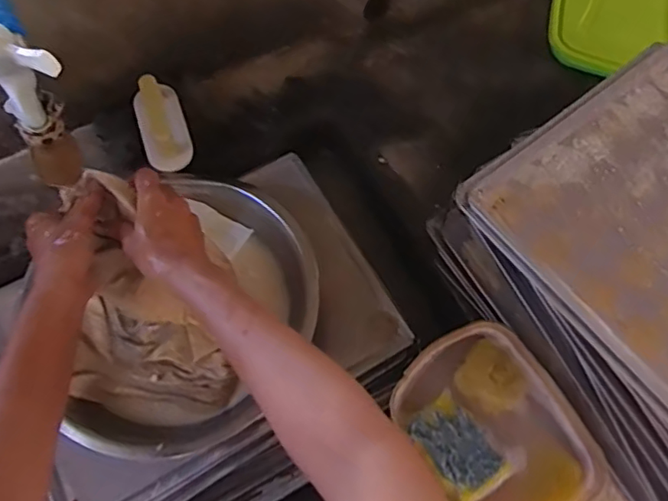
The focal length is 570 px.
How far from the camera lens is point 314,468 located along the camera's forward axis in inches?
14.73

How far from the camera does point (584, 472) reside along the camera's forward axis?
570 millimetres

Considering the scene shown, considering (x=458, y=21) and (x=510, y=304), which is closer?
(x=510, y=304)

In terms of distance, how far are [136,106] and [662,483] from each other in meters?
0.74

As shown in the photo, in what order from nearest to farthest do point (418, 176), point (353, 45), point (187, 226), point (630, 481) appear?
point (187, 226)
point (630, 481)
point (418, 176)
point (353, 45)

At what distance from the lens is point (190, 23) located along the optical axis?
72.7cm

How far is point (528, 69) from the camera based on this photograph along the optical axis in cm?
82.1

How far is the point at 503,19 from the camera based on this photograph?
2.863 feet

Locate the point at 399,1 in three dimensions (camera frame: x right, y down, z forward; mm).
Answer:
(104, -390, 879)

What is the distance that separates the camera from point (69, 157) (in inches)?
17.56

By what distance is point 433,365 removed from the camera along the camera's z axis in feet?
2.05

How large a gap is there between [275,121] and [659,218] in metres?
0.50

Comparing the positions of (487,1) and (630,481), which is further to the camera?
(487,1)

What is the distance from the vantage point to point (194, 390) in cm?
66.1

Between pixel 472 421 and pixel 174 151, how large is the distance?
48.4 cm

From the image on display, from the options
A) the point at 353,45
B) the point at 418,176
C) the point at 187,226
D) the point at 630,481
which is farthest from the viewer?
the point at 353,45

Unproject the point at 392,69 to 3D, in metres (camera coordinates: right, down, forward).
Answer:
(0.087, -0.269, 0.834)

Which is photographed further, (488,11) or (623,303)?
(488,11)

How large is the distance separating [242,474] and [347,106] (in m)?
0.51

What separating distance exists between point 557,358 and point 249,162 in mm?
466

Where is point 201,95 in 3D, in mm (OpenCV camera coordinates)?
(-182, -216, 792)

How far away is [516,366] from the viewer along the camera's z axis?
24.06 inches

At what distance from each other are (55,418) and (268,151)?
0.47 meters
